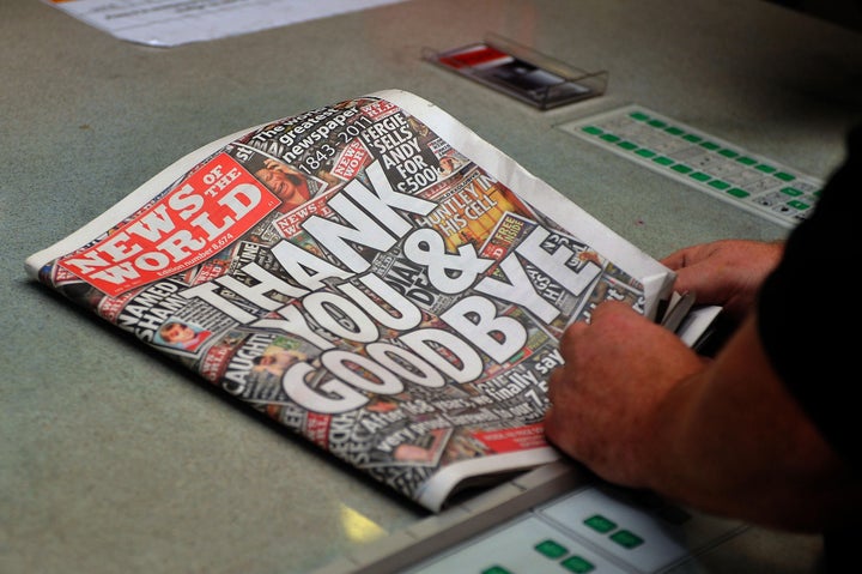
Query: How far would I have to move to get from the folded newspaper at (362, 287) to the point at (253, 324) in a straight line?
Result: 9.5 cm
Query: Camera distance of the folded newspaper at (362, 287)?
Result: 117.5 cm
Query: What is the depth value of the point at (253, 324)?
Result: 111.4 cm
Query: Determine the distance from the point at (195, 230) to the point at (331, 338).
Result: 16.3 cm
Query: What distance separates the point at (195, 230) from the camera?
Result: 121.5 cm
